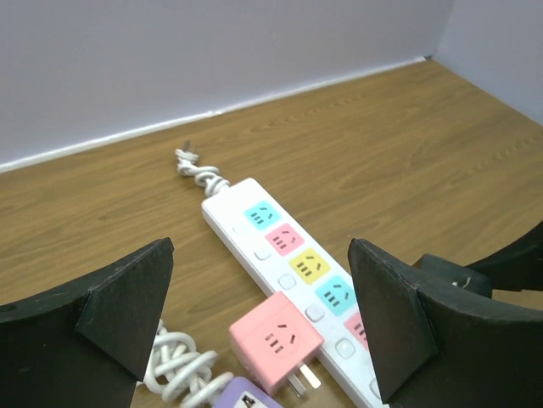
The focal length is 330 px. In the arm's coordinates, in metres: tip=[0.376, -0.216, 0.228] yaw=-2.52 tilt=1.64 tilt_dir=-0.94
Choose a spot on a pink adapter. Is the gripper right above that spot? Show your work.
Pink adapter: pixel (274, 340)
Going straight down, the gripper lands at: (257, 361)
Offset right in the picture ≈ 0.013 m
Offset up in the picture ≈ 0.016 m
Picture right, in the arm's axes = (cos(yaw), sin(yaw)) = (cos(-2.52), sin(-2.52)) = (-0.813, -0.582)
Picture up, in the arm's axes = (-sin(yaw), cos(yaw)) = (0.582, -0.813)
Move = offset right × picture right + offset up × picture up = 0.013 × (-0.813, -0.582) + 0.016 × (0.582, -0.813) = (-0.001, -0.021) m
Goal = tip + move = (0.376, -0.216) + (-0.001, -0.021) = (0.375, -0.237) m
Distance to move = √((-0.001)² + (-0.021)²) = 0.021 m
Lined up (within 0.02 m)? 0.021 ≥ 0.02, so no
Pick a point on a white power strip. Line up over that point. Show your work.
White power strip: pixel (282, 257)
Going straight down, the gripper lands at: (257, 361)
Offset right in the picture ≈ 0.023 m
Offset up in the picture ≈ 0.116 m
Picture right, in the arm's axes = (cos(yaw), sin(yaw)) = (cos(-2.52), sin(-2.52)) = (-0.813, -0.582)
Picture up, in the arm's axes = (-sin(yaw), cos(yaw)) = (0.582, -0.813)
Move = offset right × picture right + offset up × picture up = 0.023 × (-0.813, -0.582) + 0.116 × (0.582, -0.813) = (0.049, -0.108) m
Goal = tip + move = (0.376, -0.216) + (0.049, -0.108) = (0.425, -0.324) m
Distance to move = √(0.049² + (-0.108)²) = 0.119 m
Lined up to begin with (within 0.02 m)? 0.119 ≥ 0.02, so no
